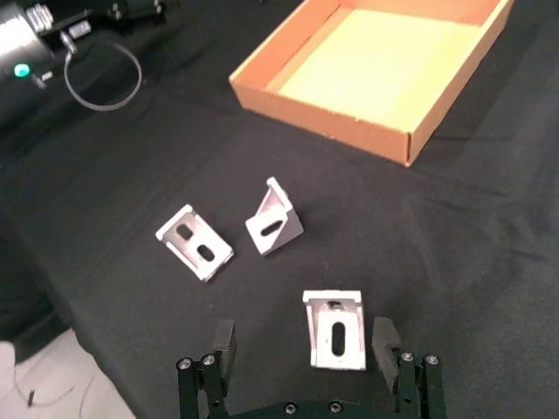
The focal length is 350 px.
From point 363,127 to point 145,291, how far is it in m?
0.233

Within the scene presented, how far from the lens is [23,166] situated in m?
0.439

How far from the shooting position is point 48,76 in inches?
15.46

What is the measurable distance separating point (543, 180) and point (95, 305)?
1.248 ft

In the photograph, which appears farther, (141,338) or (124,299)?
(124,299)

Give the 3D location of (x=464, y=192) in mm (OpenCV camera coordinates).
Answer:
(145, -14, 268)

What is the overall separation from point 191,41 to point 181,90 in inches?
4.36

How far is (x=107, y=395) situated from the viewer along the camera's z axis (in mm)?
993

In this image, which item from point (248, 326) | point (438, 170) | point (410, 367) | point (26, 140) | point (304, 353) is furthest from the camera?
point (26, 140)

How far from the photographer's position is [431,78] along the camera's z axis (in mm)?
337

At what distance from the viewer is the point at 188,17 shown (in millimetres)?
543

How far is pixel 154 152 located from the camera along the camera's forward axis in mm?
388

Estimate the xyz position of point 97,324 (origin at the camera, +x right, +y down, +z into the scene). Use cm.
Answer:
(-15.6, 9.8, 29.3)

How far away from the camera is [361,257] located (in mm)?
262

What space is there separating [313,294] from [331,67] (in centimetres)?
27.5

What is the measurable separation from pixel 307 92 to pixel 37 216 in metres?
0.331

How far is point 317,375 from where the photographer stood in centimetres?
22.8

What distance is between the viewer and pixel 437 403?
117 millimetres

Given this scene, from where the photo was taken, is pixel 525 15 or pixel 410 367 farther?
pixel 525 15

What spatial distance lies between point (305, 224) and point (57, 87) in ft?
1.558

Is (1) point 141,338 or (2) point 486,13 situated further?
(2) point 486,13

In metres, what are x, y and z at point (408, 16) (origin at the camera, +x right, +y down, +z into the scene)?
(0.150, -0.226, 0.396)

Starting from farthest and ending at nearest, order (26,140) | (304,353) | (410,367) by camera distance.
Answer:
(26,140) > (304,353) > (410,367)
